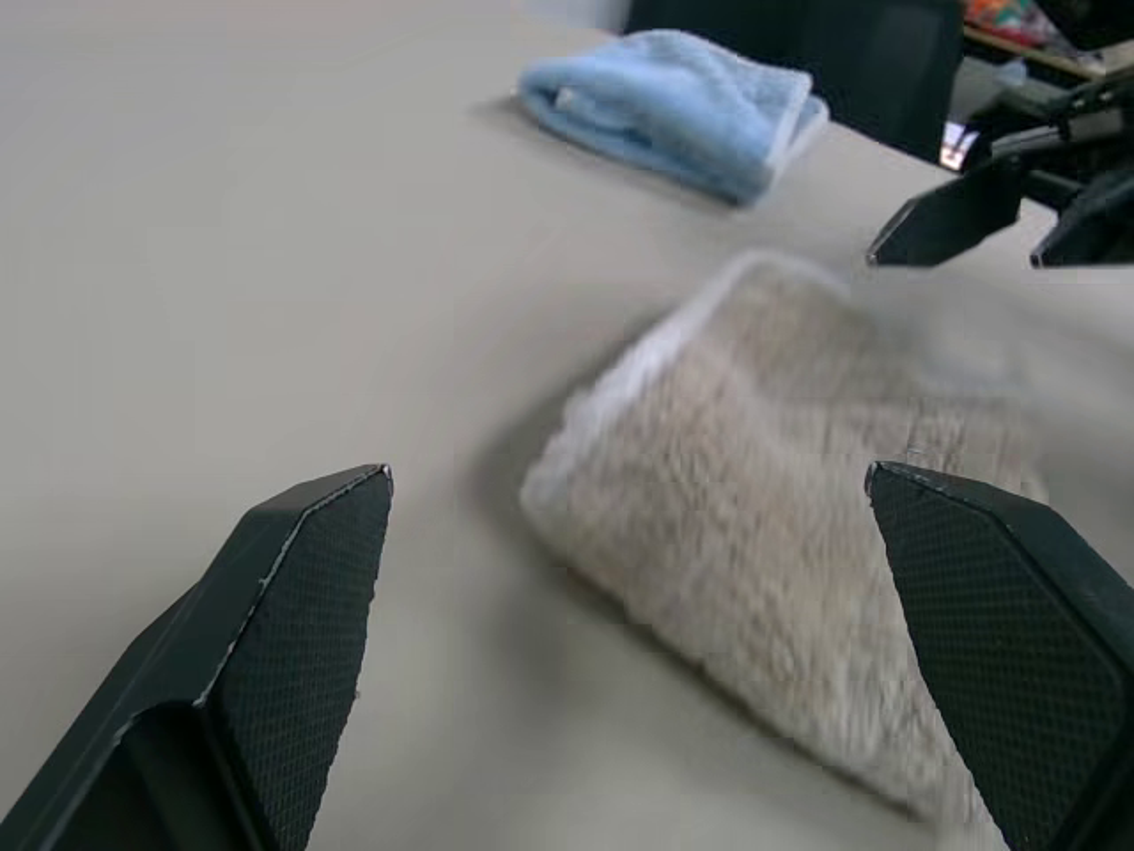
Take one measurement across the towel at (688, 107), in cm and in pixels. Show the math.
Real size ~ 15.3 cm
Endpoints: (556, 58), (802, 149)
Apparent size = sqrt((802 - 556)**2 + (149 - 58)**2) = 262 px
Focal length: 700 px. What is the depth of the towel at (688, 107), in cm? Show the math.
Depth = focal length * real size / apparent size = 700 * 15.3 / 262 = 40.9 cm
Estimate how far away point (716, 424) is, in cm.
16.4
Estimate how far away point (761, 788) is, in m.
0.14
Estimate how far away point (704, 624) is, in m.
0.15
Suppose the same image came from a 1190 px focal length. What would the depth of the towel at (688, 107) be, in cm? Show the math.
Depth = focal length * real size / apparent size = 1190 * 15.3 / 262 = 69.5 cm
